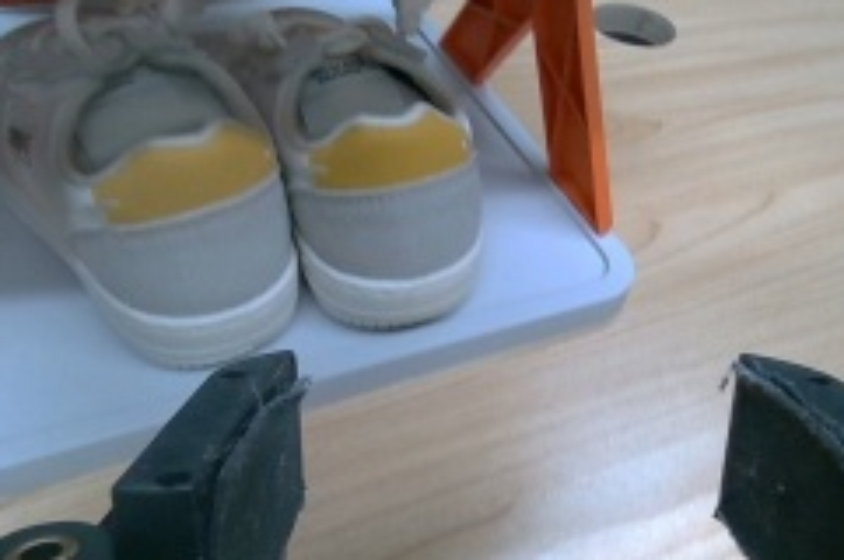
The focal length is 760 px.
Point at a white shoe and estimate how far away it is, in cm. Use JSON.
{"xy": [117, 124], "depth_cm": 20.7}
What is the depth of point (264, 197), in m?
0.206
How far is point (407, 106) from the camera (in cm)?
21.3
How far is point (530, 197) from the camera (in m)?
0.297
